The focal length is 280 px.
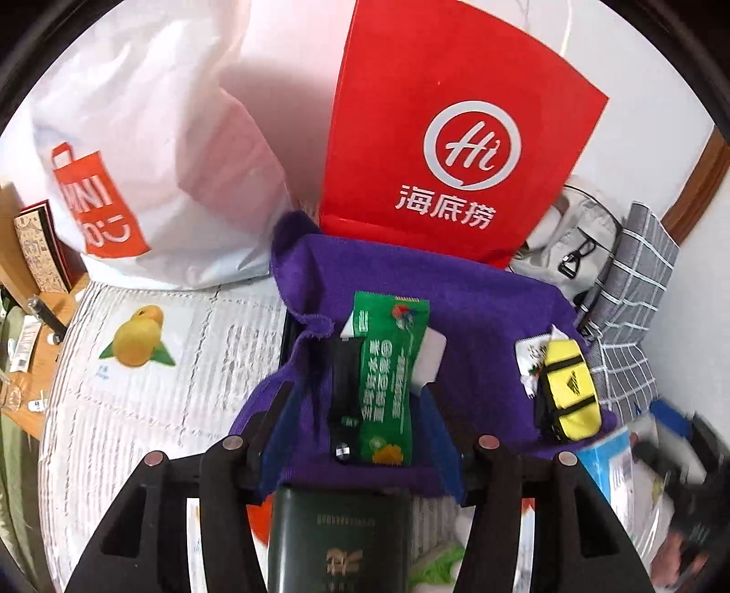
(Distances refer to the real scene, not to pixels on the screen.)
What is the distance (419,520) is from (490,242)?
270 mm

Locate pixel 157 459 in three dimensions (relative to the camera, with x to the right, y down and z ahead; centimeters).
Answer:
(-6.4, 4.5, 6.2)

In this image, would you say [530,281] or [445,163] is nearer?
[445,163]

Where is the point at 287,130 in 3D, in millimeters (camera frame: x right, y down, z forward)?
(-83, -213, 261)

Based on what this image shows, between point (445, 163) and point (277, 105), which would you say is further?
point (277, 105)

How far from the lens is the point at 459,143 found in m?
0.180

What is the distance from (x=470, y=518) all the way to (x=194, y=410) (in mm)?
240

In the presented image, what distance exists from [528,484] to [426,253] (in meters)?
0.240

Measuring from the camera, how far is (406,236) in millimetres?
266

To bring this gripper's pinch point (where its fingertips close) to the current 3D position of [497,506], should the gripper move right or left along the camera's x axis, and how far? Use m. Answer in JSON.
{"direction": "right", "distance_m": 0.034}

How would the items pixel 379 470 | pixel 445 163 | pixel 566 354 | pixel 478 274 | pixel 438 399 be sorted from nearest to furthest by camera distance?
1. pixel 438 399
2. pixel 379 470
3. pixel 445 163
4. pixel 566 354
5. pixel 478 274

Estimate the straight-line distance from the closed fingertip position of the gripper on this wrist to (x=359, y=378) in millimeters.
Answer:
66

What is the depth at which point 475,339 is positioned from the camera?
0.882 ft

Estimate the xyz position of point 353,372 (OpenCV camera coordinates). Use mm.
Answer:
(-5, 39, 196)

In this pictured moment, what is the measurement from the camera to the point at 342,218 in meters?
0.253

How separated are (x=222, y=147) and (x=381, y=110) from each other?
0.113 meters

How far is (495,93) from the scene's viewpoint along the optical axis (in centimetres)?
13.9

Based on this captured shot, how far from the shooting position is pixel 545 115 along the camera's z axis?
0.144 metres

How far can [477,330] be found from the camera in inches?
10.83

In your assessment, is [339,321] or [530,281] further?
[530,281]

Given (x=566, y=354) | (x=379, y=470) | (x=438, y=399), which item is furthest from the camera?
(x=566, y=354)

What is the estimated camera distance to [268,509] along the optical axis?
0.157m

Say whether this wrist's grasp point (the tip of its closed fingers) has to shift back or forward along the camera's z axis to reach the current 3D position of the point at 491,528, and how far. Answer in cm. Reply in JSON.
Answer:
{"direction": "back", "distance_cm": 8.5}

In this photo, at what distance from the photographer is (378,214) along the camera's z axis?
24.6cm

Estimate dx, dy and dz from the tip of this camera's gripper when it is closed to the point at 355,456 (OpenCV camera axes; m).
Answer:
(-0.003, 0.065, 0.053)

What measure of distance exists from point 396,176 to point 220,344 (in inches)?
8.01

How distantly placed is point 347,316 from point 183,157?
18.4 centimetres
